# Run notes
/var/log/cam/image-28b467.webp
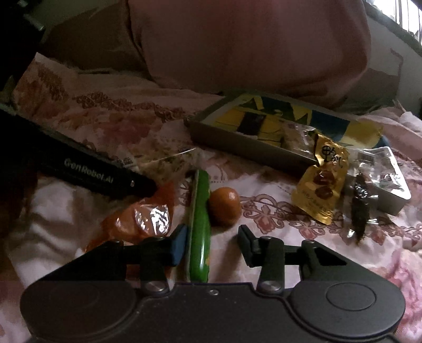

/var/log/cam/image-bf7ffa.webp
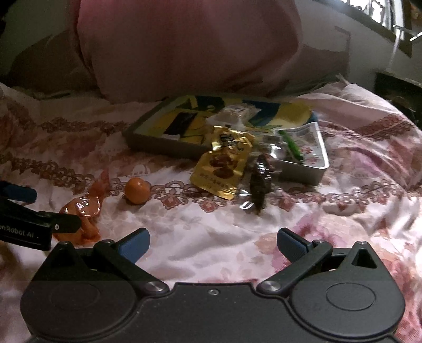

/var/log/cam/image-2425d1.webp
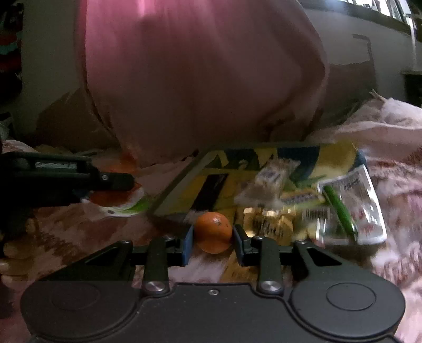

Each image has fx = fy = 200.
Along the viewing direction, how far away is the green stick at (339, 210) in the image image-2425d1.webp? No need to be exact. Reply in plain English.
The depth is 21 centimeters.
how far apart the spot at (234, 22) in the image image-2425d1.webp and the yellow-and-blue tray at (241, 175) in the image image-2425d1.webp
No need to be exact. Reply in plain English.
Straight line: 46 centimeters.
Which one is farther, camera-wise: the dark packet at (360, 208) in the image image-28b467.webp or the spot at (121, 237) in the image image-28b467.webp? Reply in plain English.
The dark packet at (360, 208) in the image image-28b467.webp is deeper.
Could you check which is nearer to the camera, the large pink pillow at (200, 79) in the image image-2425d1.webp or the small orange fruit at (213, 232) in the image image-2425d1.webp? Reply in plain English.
The nearer one is the small orange fruit.
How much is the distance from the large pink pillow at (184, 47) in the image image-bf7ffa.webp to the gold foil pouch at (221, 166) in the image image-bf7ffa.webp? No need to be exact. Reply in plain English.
Best guess: 54 centimeters.
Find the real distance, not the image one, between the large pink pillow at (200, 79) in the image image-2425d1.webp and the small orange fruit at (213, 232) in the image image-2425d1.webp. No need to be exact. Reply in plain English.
They're about 56 centimeters apart.
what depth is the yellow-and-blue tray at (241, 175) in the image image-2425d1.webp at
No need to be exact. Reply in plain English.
About 40 centimeters from the camera.
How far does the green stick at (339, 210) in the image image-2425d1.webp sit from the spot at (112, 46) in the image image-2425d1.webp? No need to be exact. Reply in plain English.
The distance is about 82 centimeters.
